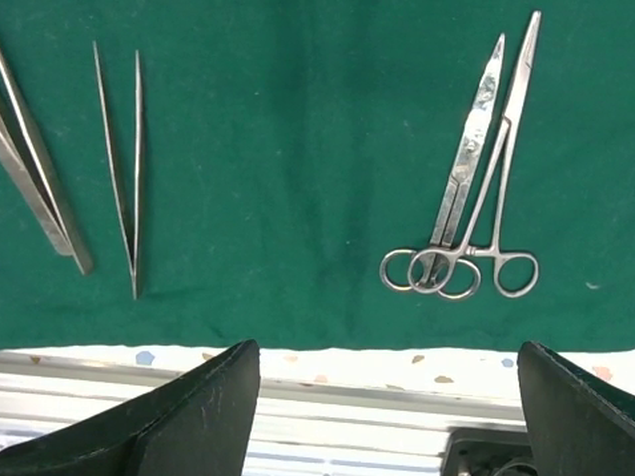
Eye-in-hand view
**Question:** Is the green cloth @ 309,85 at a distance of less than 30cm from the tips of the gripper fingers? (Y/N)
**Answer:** Y

